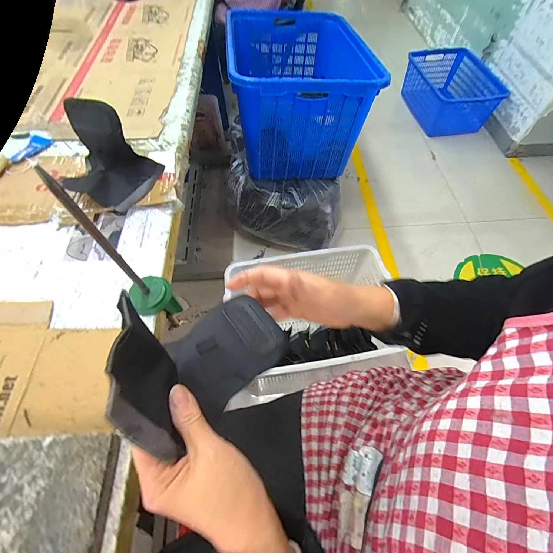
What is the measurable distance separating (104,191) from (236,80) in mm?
603

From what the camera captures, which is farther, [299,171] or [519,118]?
[519,118]

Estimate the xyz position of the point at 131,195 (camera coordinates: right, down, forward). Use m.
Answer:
(-0.256, -0.143, 0.496)

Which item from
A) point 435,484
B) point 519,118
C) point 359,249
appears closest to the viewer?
point 435,484

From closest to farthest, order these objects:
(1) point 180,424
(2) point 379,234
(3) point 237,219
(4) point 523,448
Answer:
(4) point 523,448
(1) point 180,424
(3) point 237,219
(2) point 379,234

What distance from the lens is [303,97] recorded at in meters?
0.881

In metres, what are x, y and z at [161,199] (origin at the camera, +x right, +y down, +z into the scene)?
(-0.208, -0.139, 0.508)

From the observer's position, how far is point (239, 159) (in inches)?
48.28

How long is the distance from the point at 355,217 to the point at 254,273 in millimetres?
1254

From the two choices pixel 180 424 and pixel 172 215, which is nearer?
pixel 180 424

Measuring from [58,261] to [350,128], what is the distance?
3.174 feet

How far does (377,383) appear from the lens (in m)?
0.455

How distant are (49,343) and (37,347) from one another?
1.6 centimetres

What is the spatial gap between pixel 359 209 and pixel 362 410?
1.248 meters

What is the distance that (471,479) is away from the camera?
17.3 cm

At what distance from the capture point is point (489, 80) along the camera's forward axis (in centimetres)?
172.9

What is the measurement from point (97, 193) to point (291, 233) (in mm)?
852

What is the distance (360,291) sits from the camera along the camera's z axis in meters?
0.331

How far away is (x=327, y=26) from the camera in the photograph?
124.4 centimetres

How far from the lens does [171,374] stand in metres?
0.252

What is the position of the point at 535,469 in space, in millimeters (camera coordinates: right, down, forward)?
(141, 106, 154)

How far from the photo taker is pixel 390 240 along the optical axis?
54.92 inches
